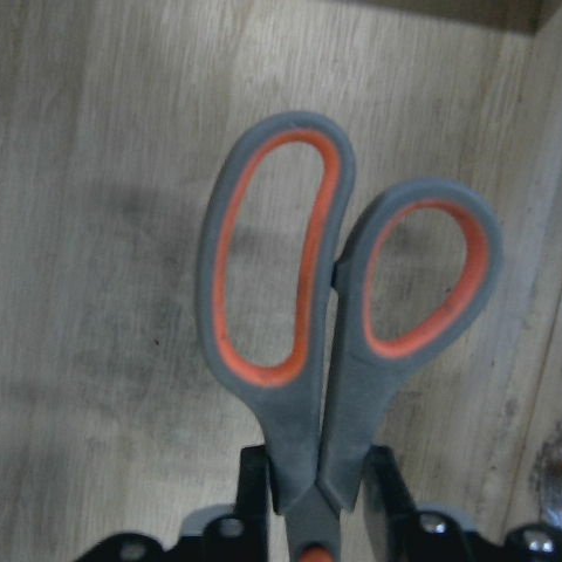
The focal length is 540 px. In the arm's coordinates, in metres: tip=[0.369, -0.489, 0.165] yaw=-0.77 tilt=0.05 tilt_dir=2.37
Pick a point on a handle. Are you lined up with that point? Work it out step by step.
Handle: at (281, 392)
Spot straight below the gripper: (315, 478)
Error right in the picture ≈ -0.009 m
Error up in the picture ≈ 0.032 m
Picture right, in the arm's axes = (cos(yaw), sin(yaw)) = (cos(-0.77), sin(-0.77)) = (0.718, -0.696)
Picture up, in the arm's axes = (-sin(yaw), cos(yaw)) = (0.696, 0.718)
Move = error right × picture right + error up × picture up = -0.009 × (0.718, -0.696) + 0.032 × (0.696, 0.718) = (0.016, 0.029) m
Goal = tip + move = (0.369, -0.489) + (0.016, 0.029) = (0.385, -0.460) m
Length of the move = √(0.016² + 0.029²) = 0.033 m
Lined up (within 0.02 m)? 0.033 ≥ 0.02, so no
